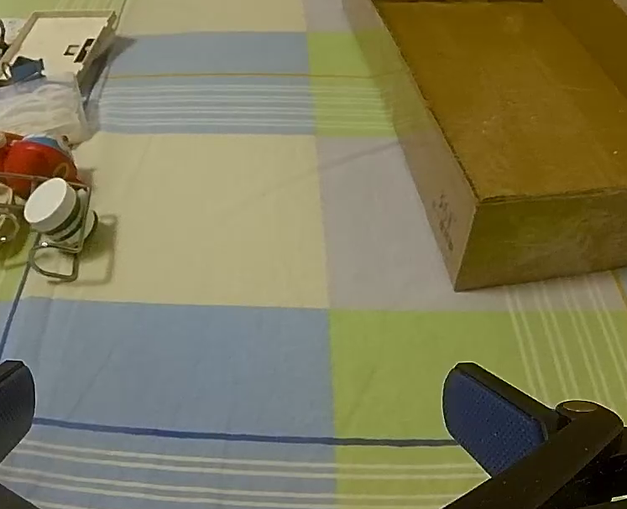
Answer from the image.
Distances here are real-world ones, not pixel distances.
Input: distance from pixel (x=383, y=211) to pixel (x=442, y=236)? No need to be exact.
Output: 0.05 m.
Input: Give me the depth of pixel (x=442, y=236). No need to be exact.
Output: 0.34 m.
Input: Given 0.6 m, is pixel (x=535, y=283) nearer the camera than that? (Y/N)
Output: Y.
